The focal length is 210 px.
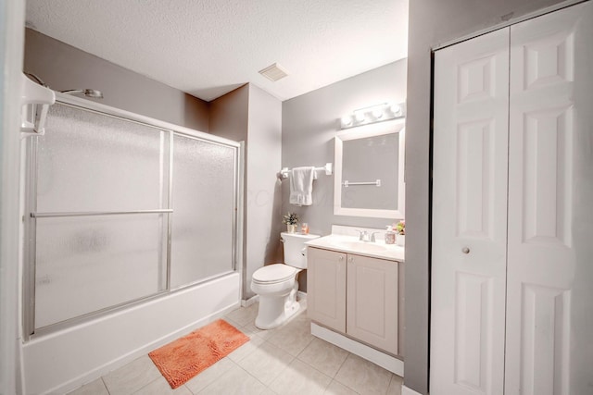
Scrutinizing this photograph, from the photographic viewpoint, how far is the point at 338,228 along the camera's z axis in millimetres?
2203

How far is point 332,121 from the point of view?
229 cm

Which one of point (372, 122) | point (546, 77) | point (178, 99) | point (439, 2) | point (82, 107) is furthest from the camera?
point (178, 99)

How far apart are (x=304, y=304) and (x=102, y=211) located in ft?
6.42

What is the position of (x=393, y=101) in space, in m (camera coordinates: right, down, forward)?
(0.88, -0.87, 1.94)

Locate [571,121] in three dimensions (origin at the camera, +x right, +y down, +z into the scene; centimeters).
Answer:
(116, -32, 90)

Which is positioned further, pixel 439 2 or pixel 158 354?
pixel 158 354

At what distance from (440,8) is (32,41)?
9.10 feet

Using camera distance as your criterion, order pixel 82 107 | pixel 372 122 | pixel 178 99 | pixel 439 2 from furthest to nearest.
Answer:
pixel 178 99
pixel 372 122
pixel 82 107
pixel 439 2

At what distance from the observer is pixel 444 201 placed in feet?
3.78

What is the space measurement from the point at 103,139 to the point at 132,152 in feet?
0.59

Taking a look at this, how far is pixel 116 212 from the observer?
149cm

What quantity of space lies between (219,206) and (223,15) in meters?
1.56

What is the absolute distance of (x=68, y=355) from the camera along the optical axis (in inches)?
49.9

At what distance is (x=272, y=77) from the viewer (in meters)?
2.17

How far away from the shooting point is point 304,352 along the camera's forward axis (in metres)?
1.62

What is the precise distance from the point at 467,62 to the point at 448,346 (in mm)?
1490

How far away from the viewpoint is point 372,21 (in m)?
1.49

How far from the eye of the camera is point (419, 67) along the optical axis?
121 centimetres

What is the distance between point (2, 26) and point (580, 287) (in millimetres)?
1807

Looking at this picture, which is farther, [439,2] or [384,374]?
[384,374]

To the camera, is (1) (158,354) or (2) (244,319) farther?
(2) (244,319)

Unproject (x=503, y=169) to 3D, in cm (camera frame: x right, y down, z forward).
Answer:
(99, -13, 103)
